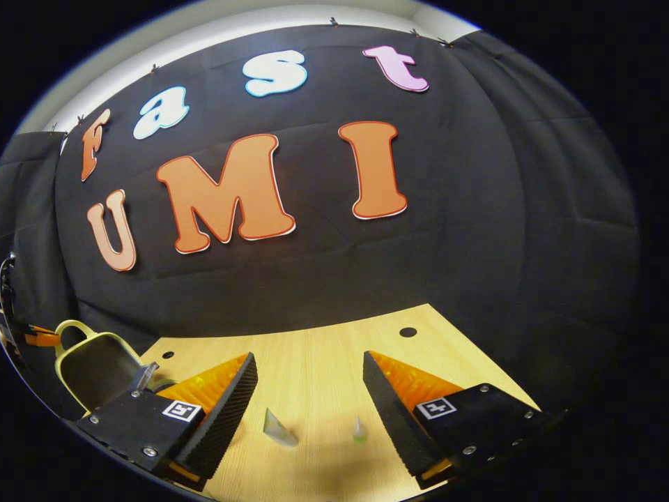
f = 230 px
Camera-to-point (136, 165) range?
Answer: It's 43.2 cm away.
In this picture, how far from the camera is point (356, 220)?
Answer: 58.3 cm or so.
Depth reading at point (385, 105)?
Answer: The camera is 49.6 cm from point (385, 105).
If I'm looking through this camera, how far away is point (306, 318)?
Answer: The depth is 66.0 cm.
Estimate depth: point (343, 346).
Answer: Estimated at 57.6 cm.
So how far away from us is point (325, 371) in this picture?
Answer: Depth: 48.2 cm.
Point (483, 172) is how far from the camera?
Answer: It's 53.9 cm away.
